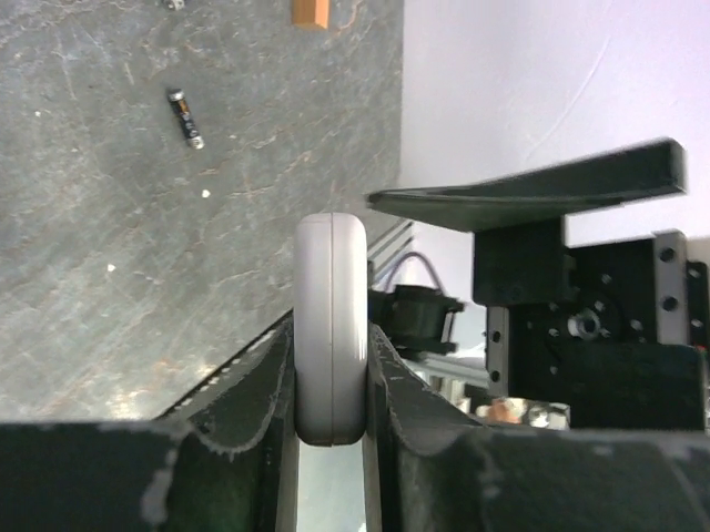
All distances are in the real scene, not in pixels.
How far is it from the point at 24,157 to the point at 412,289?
0.41 m

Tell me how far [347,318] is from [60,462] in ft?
0.24

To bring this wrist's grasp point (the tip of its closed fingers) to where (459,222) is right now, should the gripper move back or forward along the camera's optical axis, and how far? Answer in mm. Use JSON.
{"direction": "forward", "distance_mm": 81}

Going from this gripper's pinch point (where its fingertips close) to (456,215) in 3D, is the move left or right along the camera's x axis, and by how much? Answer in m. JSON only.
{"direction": "right", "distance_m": 0.053}

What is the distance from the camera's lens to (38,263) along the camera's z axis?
248 mm

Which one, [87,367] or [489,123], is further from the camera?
[489,123]

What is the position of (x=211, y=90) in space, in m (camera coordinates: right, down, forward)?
(-0.107, -0.131, 0.351)

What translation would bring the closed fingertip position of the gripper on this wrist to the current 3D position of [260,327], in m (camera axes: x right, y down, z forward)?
(-0.085, 0.040, 0.313)

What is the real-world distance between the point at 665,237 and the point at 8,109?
30.2 centimetres

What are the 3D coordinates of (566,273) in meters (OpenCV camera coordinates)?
(0.096, 0.003, 0.220)

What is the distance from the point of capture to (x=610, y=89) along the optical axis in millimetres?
681

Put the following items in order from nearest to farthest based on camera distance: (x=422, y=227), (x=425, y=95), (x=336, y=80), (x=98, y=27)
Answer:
(x=98, y=27), (x=336, y=80), (x=425, y=95), (x=422, y=227)

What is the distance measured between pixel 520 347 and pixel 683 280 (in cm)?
7.6

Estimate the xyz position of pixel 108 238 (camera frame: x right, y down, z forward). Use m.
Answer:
(-0.152, -0.017, 0.287)

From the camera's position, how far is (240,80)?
0.38 m

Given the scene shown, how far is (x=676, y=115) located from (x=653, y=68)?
2.84 inches

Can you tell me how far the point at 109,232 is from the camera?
0.29 metres

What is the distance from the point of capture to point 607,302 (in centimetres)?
21.7

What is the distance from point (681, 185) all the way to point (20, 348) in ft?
1.04

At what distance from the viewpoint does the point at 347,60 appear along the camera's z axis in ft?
1.81

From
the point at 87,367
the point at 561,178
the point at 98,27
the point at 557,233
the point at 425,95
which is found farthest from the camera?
the point at 425,95

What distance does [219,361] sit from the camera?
0.41 m

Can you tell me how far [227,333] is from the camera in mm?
414

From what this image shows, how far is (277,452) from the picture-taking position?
0.07 m

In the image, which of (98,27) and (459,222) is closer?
(459,222)

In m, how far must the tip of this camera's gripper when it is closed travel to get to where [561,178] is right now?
0.12

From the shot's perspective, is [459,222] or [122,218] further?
[122,218]
